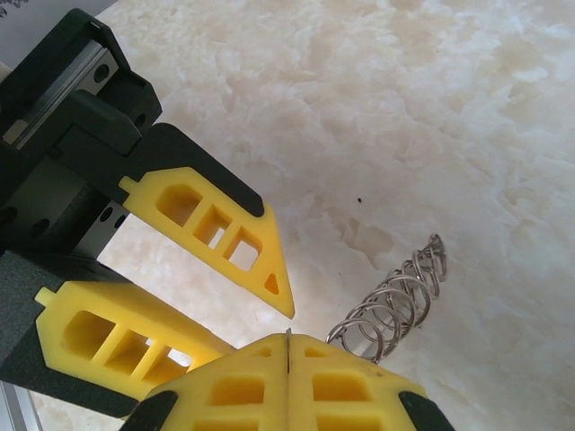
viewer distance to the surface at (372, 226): 27.4 cm
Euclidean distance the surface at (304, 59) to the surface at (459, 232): 23.6 cm
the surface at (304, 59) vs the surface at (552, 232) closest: The surface at (552, 232)
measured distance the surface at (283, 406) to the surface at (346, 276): 20.6 cm
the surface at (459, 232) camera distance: 25.7 cm
